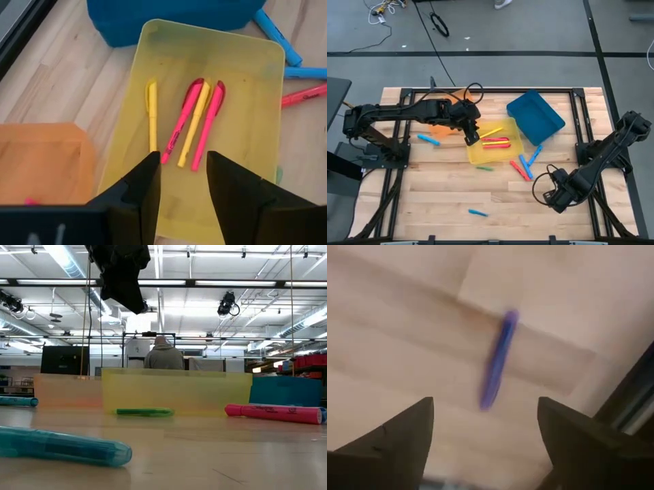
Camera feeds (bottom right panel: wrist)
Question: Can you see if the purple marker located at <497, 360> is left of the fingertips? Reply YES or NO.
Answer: NO

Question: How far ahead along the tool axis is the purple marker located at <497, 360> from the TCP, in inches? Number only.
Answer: 3.4

